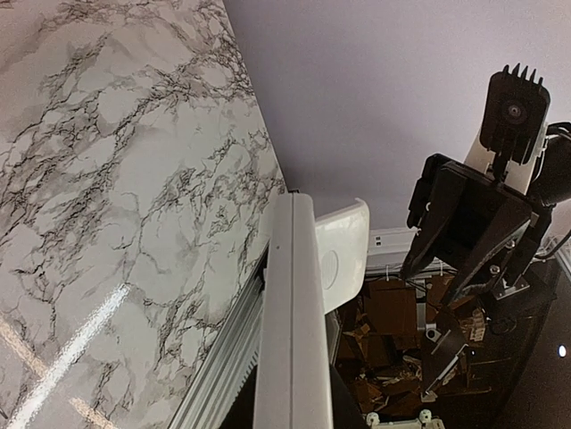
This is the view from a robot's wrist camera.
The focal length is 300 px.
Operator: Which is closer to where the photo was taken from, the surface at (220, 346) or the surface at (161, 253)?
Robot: The surface at (161, 253)
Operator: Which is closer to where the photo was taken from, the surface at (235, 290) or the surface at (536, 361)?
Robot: The surface at (235, 290)
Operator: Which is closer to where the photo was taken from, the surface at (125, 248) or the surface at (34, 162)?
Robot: The surface at (34, 162)
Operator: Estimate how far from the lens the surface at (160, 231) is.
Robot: 34.5 cm
